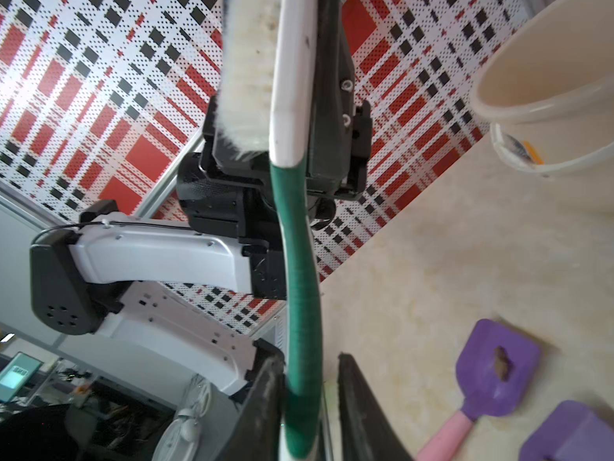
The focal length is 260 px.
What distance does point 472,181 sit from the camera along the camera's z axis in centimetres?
50.6

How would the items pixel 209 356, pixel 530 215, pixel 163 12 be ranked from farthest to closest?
pixel 163 12, pixel 530 215, pixel 209 356

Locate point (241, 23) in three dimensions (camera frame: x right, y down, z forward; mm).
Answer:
(-24, -70, 95)

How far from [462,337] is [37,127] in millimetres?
817

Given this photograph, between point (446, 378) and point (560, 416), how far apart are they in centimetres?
11.6

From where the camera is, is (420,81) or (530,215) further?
(420,81)

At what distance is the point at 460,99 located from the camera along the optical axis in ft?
1.896

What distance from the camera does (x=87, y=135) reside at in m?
0.527

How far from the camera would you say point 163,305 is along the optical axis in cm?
34.6

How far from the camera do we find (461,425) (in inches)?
11.47

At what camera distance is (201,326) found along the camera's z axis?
36.5 cm

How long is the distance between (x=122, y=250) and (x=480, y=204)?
0.529 m

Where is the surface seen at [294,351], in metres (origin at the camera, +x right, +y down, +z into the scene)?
(-0.004, 0.033, 0.077)

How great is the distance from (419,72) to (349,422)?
2.073 ft

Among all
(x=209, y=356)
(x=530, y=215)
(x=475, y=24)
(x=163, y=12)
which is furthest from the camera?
(x=475, y=24)

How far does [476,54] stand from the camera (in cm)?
54.4

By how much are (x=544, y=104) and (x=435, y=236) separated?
285 millimetres

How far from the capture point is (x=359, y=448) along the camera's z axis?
0.064 meters

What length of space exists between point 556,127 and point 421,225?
0.995 ft

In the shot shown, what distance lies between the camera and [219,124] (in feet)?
0.411

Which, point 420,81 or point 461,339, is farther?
point 420,81

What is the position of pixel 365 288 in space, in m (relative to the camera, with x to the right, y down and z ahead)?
(0.121, 0.111, 0.546)

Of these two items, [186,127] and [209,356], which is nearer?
[209,356]
